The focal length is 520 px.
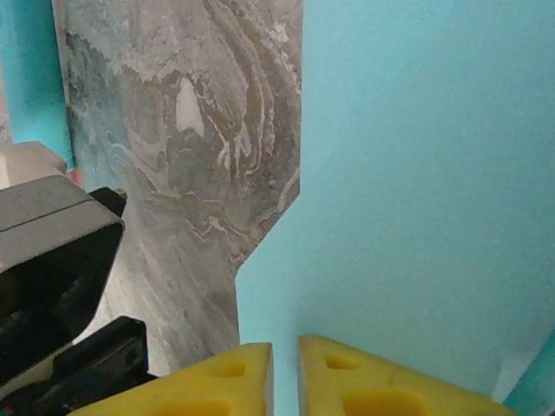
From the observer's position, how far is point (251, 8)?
122 millimetres

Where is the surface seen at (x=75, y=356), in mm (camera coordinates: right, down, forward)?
(-65, 47, 171)

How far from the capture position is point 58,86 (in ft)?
0.995

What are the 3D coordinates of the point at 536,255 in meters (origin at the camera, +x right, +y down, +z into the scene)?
(0.031, 0.006, 0.062)

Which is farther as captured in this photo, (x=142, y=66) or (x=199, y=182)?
(x=142, y=66)

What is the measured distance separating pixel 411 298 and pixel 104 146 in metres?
0.214

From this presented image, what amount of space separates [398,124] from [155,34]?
0.421 feet

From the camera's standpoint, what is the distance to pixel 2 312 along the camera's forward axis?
11.0 cm

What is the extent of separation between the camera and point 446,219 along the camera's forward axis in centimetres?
6.9

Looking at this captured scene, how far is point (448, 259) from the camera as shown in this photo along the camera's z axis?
0.229 feet

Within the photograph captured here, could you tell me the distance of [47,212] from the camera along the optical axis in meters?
0.120

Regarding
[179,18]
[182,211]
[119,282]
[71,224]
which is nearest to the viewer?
[71,224]

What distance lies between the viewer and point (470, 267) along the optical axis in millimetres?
68

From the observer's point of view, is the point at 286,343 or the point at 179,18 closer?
the point at 286,343

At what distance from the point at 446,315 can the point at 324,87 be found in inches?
1.89

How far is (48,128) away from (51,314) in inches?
8.08

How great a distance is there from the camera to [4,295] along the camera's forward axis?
107 millimetres

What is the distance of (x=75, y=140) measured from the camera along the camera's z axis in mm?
312

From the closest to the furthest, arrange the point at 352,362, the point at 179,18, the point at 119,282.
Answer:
the point at 352,362, the point at 179,18, the point at 119,282

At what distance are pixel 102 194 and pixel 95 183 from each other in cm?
15.6

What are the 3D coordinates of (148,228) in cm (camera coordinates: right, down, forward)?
(-5.2, 0.8, 21.4)

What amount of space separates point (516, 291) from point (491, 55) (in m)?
0.029

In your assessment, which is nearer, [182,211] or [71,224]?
[71,224]
